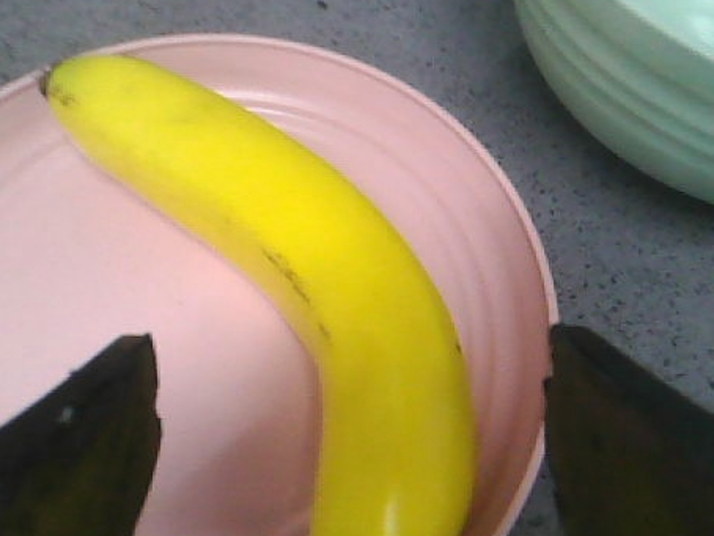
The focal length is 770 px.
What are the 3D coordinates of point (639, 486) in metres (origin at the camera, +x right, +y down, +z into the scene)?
(0.031, 0.024, 0.088)

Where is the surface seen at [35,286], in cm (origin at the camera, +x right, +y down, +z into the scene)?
(-9.6, 0.5, 23.4)

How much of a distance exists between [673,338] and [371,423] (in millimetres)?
120

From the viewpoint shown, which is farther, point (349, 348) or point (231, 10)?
point (231, 10)

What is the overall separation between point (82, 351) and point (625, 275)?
0.560 ft

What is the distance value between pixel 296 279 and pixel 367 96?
0.294ft

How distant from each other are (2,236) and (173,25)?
0.348 ft

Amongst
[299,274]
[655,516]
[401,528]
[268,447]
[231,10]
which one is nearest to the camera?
[655,516]

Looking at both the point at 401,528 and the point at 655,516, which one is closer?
the point at 655,516

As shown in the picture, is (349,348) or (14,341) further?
(14,341)

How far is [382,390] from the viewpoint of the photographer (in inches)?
7.02

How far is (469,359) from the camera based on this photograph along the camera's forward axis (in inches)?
8.93

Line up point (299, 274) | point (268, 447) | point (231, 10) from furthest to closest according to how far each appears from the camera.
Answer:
point (231, 10), point (268, 447), point (299, 274)

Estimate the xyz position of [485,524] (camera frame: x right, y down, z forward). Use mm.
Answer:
(30, 61, 192)

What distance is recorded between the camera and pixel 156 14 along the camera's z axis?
0.295 m

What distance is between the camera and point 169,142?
0.206m

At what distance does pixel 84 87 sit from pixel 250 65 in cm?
6.6

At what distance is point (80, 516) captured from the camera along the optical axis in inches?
3.41

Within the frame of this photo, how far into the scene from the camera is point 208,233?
8.73 inches

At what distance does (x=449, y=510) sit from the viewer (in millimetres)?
172

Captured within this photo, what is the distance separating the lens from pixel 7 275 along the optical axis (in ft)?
0.770

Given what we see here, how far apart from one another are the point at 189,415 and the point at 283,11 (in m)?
0.166

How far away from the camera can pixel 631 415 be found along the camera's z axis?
0.293 ft
